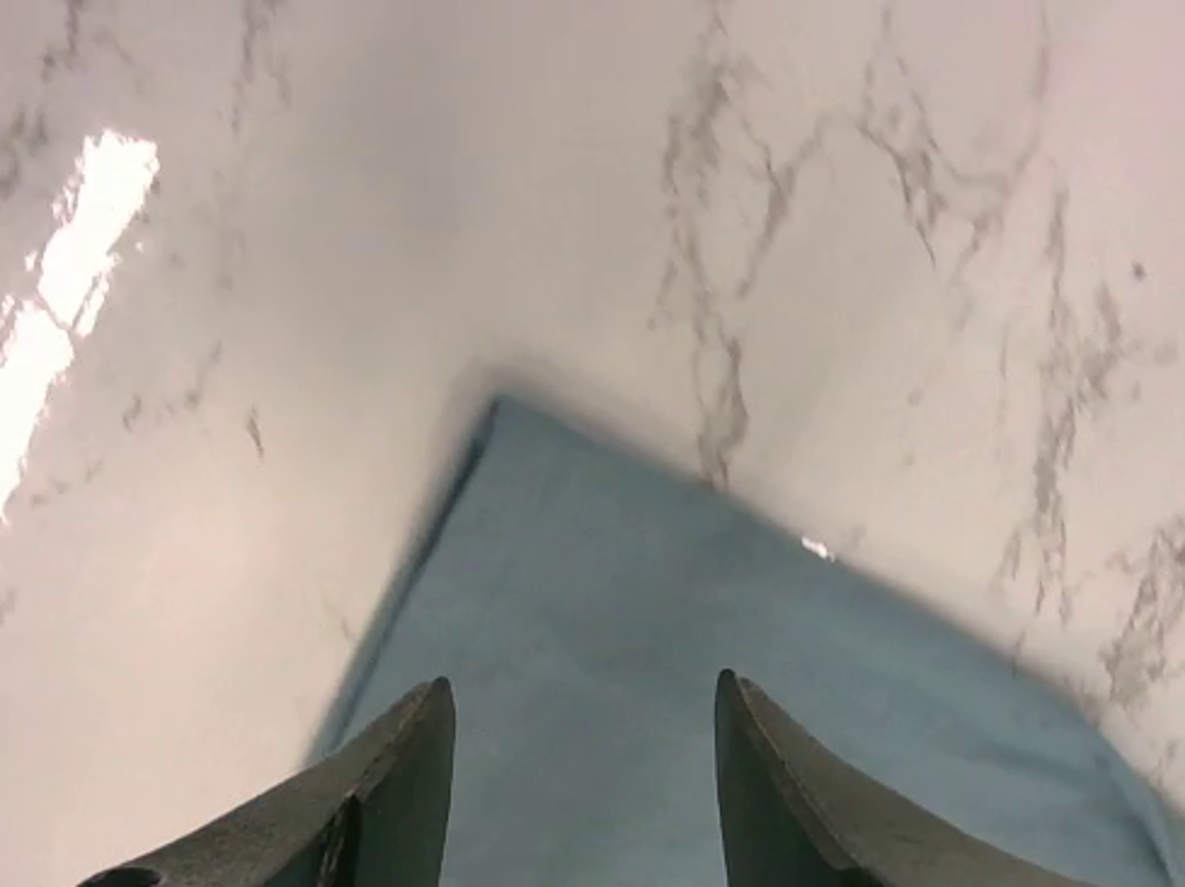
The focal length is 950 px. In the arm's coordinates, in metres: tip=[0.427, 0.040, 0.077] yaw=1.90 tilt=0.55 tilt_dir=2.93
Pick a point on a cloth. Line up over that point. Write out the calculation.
Cloth: pixel (580, 587)
Spot straight below the gripper: (493, 557)
Gap right in the image ≈ 0.020 m
Gap up in the image ≈ -0.010 m
Image right, in the arm's axes = (cos(yaw), sin(yaw)) = (cos(1.90), sin(1.90)) = (-0.323, 0.946)
Image up, in the arm's axes = (-sin(yaw), cos(yaw)) = (-0.946, -0.323)
Move = gap right × image right + gap up × image up = 0.020 × (-0.323, 0.946) + (-0.010) × (-0.946, -0.323) = (0.003, 0.022) m
New position = tip + move = (0.427, 0.040) + (0.003, 0.022) = (0.430, 0.062) m
Length of the move = √(0.003² + 0.022²) = 0.022 m
Lined up already (within 0.02 m)? 0.022 ≥ 0.02, so no
